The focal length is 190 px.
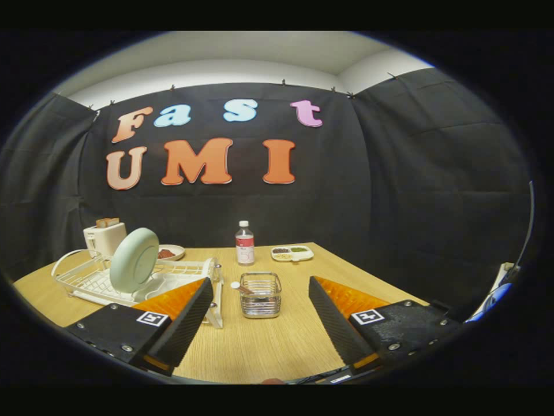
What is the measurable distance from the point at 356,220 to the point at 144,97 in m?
1.500

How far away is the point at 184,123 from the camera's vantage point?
0.798m

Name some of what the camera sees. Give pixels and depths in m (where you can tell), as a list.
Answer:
- small dish (171,252): 0.683 m
- white toaster (105,238): 0.483 m
- clear bottle (244,244)
- white divided snack tray (291,253): 0.712 m
- small wire basket (260,294)
- pale green plate (134,259): 0.273 m

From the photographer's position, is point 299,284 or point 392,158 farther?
point 392,158

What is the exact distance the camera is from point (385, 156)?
88.1 centimetres

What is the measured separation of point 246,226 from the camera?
60.8cm

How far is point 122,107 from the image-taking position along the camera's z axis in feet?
2.296

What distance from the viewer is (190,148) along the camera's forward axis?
80.9 centimetres

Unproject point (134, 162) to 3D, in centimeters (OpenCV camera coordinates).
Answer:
(-72.4, -28.7, 75.0)

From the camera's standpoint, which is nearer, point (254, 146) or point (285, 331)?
point (285, 331)

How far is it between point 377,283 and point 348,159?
0.769m

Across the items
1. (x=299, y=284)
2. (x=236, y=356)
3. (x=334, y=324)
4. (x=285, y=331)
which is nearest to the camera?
(x=334, y=324)

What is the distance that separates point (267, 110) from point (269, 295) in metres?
0.960

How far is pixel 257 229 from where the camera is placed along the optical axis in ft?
2.899

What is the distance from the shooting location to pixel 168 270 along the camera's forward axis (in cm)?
50.8

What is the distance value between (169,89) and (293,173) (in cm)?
93.3

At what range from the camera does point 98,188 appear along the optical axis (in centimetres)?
70.3

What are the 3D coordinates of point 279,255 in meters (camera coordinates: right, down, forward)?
(0.010, 0.204, 0.696)
